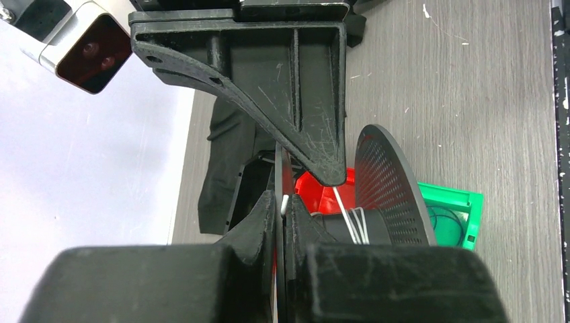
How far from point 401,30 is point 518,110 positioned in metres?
0.222

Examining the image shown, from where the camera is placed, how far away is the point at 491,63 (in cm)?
41.0

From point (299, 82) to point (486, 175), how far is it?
36.6cm

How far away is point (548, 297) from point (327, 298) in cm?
45.3

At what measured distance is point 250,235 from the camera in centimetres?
8.7

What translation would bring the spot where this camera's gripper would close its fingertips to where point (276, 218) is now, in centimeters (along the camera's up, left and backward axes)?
(-0.2, 0.0, 4.3)

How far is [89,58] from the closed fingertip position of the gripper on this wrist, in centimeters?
12.6

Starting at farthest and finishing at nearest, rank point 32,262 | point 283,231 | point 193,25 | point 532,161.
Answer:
point 32,262 → point 532,161 → point 193,25 → point 283,231

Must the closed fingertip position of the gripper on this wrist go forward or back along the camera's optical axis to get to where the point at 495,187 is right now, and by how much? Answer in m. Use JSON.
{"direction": "forward", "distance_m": 0.232}

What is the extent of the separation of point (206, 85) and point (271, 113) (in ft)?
0.138

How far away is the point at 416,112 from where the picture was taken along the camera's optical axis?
45.3 centimetres

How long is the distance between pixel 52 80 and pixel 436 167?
0.685m

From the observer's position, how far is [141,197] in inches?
26.58

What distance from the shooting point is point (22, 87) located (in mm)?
500

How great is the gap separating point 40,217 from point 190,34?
57.8cm

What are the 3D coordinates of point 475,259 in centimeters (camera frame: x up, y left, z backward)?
(-1.1, -2.2, -3.3)

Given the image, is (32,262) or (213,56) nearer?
(213,56)

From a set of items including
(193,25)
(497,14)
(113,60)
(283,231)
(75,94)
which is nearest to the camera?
(283,231)

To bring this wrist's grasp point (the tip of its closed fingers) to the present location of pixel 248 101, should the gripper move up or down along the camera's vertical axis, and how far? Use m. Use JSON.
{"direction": "up", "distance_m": 0.048}

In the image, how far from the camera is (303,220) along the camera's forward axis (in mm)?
100

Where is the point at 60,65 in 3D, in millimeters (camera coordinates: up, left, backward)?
(48, 110, -141)

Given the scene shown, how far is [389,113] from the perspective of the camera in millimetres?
475

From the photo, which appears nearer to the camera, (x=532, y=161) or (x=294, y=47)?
(x=294, y=47)

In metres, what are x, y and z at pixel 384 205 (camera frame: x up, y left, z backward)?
(-0.026, -0.061, -0.179)

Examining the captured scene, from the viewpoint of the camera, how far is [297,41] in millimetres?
139

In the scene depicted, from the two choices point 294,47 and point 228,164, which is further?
point 228,164

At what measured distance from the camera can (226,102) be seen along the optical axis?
2.101ft
